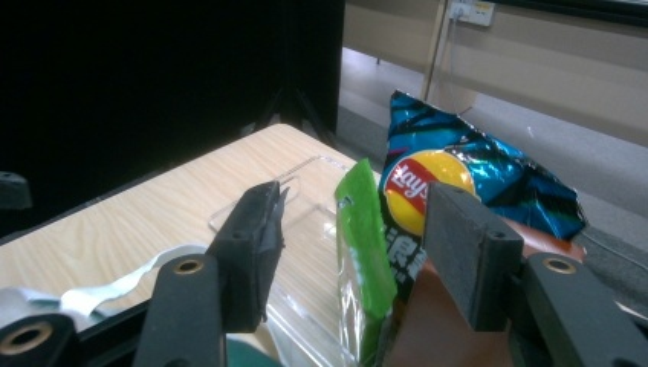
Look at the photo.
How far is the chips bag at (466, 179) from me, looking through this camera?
Around 19.0 cm.

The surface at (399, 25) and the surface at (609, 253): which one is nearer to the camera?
It's the surface at (609, 253).

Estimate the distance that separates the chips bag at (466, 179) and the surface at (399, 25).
Straight line: 153.3 cm.

